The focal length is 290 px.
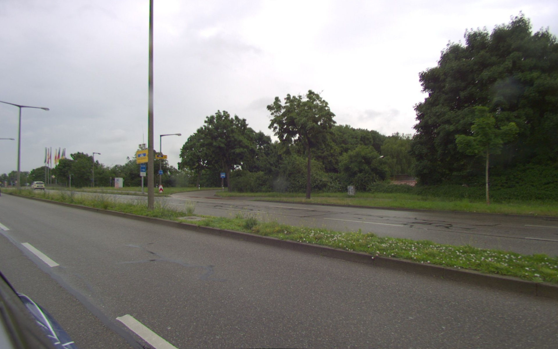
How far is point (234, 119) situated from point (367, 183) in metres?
25.0

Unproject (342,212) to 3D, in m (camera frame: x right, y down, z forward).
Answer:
(3.35, 1.86, 14.30)

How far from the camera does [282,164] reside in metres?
34.8

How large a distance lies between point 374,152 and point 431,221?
1891cm

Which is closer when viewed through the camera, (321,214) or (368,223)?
(368,223)

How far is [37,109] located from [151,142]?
3569 centimetres

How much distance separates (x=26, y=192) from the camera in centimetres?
3023

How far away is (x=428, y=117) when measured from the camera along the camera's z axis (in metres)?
21.5

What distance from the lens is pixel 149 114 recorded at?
456 inches

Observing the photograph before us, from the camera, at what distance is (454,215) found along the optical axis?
47.3ft

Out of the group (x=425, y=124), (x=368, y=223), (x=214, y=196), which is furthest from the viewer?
(x=214, y=196)

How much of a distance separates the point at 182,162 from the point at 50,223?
178 feet

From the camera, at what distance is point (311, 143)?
77.8ft

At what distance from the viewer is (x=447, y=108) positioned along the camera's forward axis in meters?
20.7

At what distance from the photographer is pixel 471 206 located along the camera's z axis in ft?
47.6

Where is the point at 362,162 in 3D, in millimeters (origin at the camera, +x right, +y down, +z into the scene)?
(8619, -1038, 28390)

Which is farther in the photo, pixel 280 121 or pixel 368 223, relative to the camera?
pixel 280 121

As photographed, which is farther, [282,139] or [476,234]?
[282,139]

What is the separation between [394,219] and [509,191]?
1289cm

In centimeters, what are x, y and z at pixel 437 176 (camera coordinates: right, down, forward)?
(1248, 20, 2226)

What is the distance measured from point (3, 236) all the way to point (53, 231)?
1.15m

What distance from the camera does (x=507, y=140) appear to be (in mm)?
14561

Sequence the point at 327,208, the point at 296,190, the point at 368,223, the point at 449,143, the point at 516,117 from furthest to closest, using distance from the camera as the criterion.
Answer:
the point at 296,190 → the point at 449,143 → the point at 516,117 → the point at 327,208 → the point at 368,223
